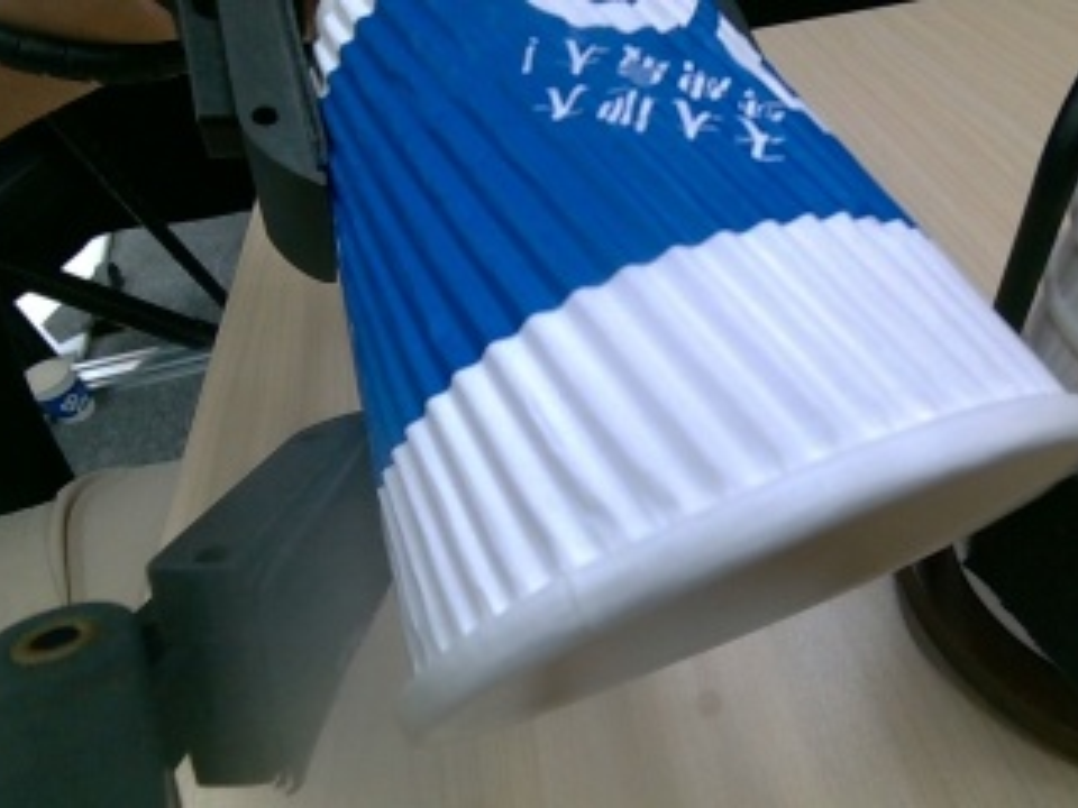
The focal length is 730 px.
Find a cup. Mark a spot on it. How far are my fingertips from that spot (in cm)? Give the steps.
Where the fingertips would meet: pixel (672, 458), depth ≈ 11.2 cm
Cup: pixel (58, 388), depth ≈ 119.4 cm
Forward = object depth − fingertip depth = 119.4 − 11.2 = 108.2 cm
Right of the fingertips ≈ -92.2 cm
Down from the fingertips ≈ -3.4 cm
Straight-line distance = √(forward² + right² + down²) = √(108.2² + (-92.2)² + (-3.4)²) = 142.2 cm
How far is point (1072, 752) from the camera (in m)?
0.158
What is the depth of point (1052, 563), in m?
0.076
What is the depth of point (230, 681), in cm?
6.1
